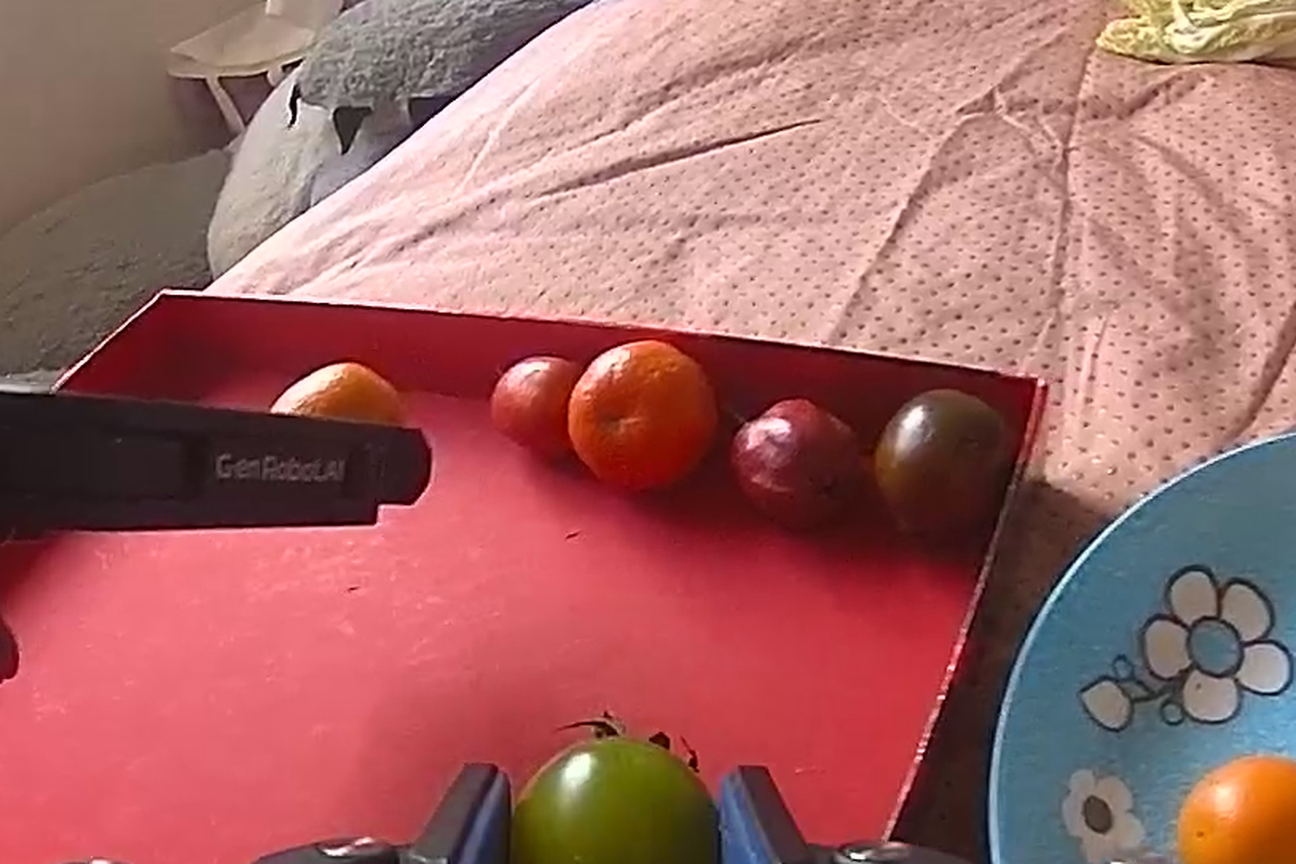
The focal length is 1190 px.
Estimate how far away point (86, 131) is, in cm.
127.1
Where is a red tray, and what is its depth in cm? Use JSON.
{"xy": [214, 700], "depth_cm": 32.0}
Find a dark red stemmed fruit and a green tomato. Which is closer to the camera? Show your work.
Dark red stemmed fruit: pixel (797, 463), depth: about 29.9 cm
Green tomato: pixel (612, 829), depth: about 12.5 cm
Comparison: 12.5 < 29.9
Closer: green tomato
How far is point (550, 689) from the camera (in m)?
0.295
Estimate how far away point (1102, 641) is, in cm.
24.9
